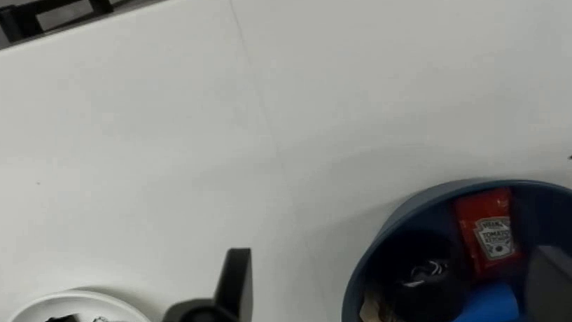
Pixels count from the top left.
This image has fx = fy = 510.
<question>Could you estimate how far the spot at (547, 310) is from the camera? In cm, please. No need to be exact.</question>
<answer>The spot at (547, 310) sits about 14 cm away.</answer>
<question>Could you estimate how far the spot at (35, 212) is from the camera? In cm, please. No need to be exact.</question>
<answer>The spot at (35, 212) sits about 35 cm away.</answer>
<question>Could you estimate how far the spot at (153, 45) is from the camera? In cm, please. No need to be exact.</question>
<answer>The spot at (153, 45) sits about 31 cm away.</answer>
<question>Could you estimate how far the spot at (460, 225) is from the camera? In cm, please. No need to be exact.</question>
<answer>The spot at (460, 225) sits about 34 cm away.</answer>
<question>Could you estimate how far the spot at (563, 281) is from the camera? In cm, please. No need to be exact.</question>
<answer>The spot at (563, 281) sits about 13 cm away.</answer>
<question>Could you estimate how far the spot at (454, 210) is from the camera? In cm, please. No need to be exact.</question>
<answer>The spot at (454, 210) sits about 34 cm away.</answer>
